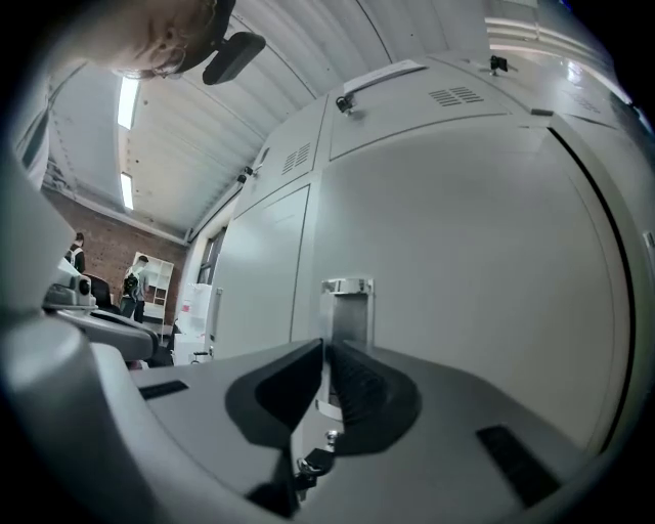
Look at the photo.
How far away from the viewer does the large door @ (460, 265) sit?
10.1 cm.
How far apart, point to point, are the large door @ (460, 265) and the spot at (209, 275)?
337.4 cm.
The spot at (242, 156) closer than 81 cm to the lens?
No.
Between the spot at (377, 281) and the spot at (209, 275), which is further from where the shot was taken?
The spot at (209, 275).
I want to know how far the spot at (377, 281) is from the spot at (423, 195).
9.0 cm.
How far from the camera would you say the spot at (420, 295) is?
10.9 cm.
